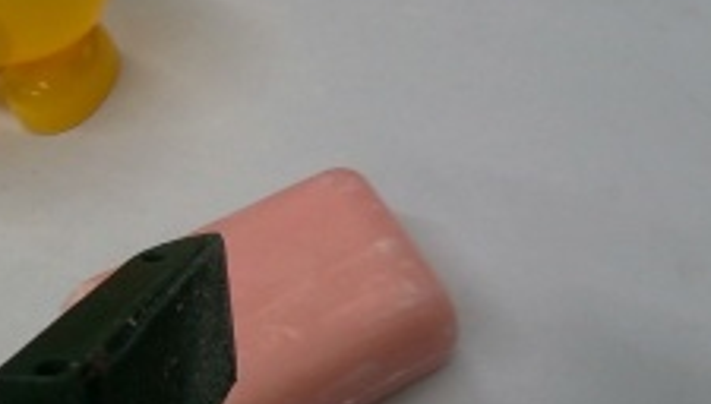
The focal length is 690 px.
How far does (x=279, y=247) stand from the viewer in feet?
0.510

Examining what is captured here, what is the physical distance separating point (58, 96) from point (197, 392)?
0.578 ft

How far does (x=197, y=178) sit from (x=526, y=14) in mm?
126

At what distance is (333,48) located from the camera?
0.246 meters

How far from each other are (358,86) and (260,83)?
3.4 cm

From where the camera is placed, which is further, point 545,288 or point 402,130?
point 402,130

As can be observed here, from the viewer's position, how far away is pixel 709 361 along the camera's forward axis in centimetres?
14.9

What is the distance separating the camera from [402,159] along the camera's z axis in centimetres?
20.7

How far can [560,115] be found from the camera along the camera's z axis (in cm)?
20.7

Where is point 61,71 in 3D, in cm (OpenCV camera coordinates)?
(-9.2, -4.1, 23.4)

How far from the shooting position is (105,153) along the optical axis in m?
0.232

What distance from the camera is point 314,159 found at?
0.699 ft

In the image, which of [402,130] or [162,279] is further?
[402,130]

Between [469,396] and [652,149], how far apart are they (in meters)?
0.093

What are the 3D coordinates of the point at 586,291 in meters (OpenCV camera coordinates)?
(0.058, 0.023, 0.167)

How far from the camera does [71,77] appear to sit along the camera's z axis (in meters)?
0.237

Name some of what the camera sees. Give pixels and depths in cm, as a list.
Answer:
- pink bar (323, 320): 14.2 cm

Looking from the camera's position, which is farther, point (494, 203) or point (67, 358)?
point (494, 203)
